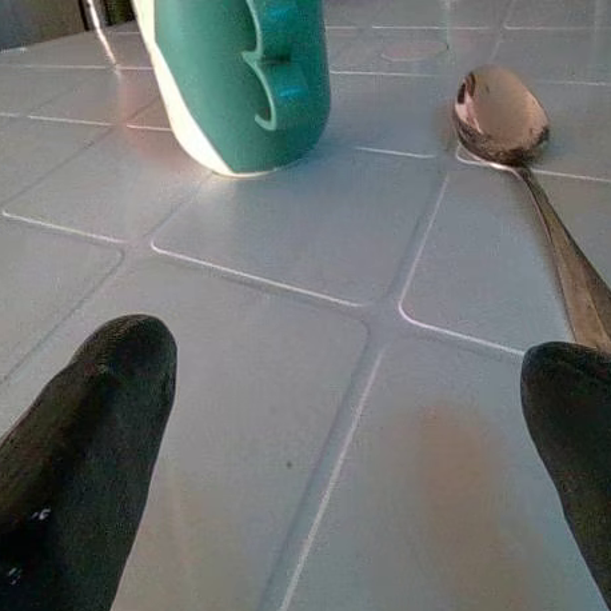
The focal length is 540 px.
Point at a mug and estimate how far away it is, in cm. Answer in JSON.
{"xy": [242, 67], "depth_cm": 20.5}
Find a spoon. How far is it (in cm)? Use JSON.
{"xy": [499, 119], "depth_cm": 22.5}
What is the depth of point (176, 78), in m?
0.217
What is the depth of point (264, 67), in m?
0.192
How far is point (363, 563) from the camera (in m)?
0.111
